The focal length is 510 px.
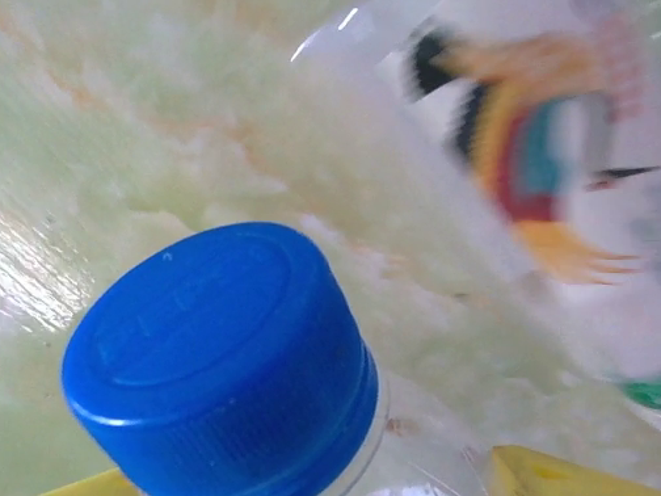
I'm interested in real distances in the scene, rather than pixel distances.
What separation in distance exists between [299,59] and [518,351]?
0.14 meters

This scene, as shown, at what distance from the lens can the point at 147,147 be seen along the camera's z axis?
141mm

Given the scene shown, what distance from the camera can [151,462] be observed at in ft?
0.20

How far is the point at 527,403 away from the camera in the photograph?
0.708ft

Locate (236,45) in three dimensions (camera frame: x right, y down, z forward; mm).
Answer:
(-25, -53, 137)

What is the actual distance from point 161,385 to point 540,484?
55mm

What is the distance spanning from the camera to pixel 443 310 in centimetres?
18.6

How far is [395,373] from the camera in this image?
0.626 feet

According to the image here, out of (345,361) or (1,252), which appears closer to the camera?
(345,361)

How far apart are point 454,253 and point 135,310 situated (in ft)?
0.42

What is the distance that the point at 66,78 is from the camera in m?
0.13

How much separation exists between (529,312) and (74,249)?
161 millimetres

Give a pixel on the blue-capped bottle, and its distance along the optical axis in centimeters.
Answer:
[265, 417], 6.2 centimeters

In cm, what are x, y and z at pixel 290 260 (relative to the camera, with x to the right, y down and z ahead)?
(-0.6, 0.2, 7.4)

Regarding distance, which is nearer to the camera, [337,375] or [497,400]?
[337,375]

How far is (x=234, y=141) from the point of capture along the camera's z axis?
14.6 cm

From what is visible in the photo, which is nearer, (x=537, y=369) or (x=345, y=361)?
(x=345, y=361)

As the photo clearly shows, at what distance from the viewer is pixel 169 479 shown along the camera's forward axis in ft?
0.21
